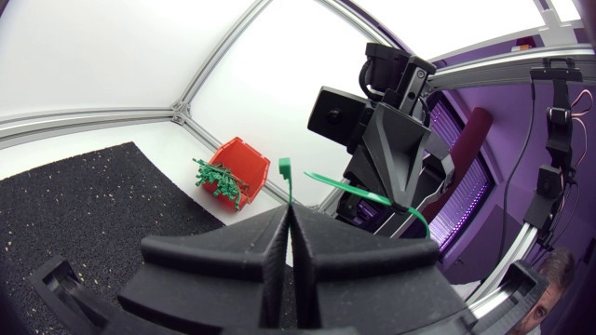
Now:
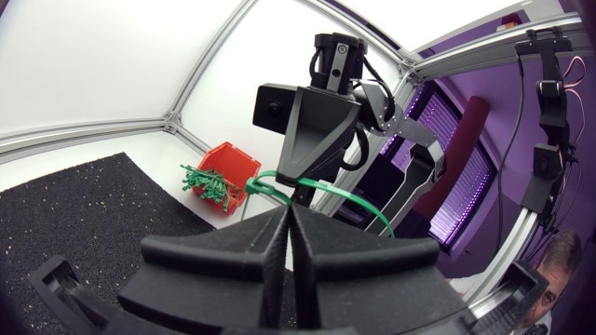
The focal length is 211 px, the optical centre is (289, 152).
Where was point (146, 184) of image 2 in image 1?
[155, 177]
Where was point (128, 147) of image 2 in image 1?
[136, 136]
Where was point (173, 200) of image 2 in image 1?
[183, 194]
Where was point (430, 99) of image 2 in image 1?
[435, 106]
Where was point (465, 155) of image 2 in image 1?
[465, 166]
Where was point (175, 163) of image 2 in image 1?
[184, 155]
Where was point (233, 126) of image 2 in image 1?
[243, 121]
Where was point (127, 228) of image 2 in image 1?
[136, 223]
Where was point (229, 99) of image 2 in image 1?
[241, 93]
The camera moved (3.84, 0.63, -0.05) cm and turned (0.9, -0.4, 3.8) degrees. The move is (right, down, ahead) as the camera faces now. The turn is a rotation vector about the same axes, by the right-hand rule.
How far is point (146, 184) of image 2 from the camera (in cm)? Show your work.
Same point in image 1: (155, 177)
Lens distortion: too large to triangulate
Estimated depth ≈ 39.7 cm
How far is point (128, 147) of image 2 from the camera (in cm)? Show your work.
Same point in image 1: (136, 136)
Lens distortion: too large to triangulate
Estimated depth ≈ 47.3 cm
